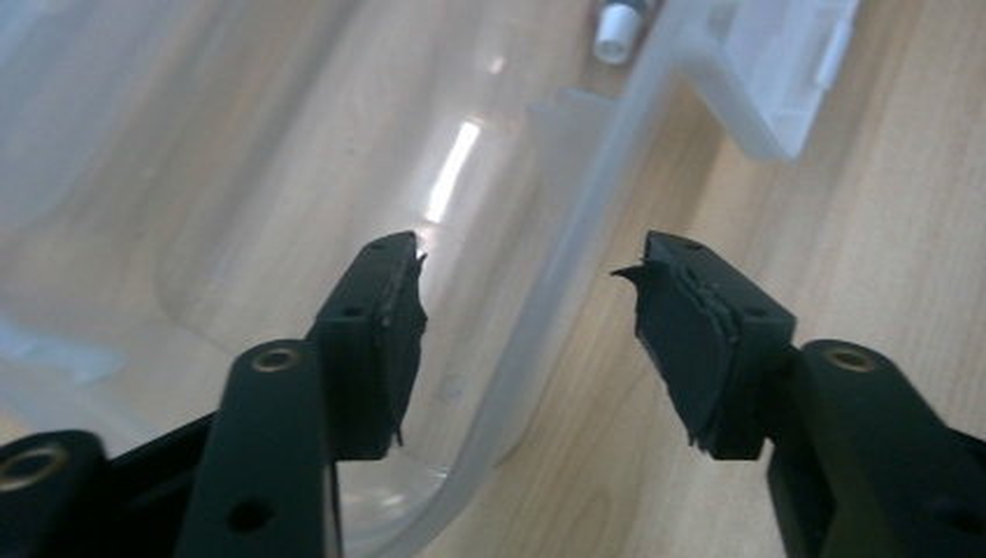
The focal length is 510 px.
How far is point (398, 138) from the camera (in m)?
0.213
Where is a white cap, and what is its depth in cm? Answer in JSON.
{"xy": [617, 31], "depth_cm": 18.9}
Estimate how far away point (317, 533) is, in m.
0.048
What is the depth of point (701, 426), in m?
0.085
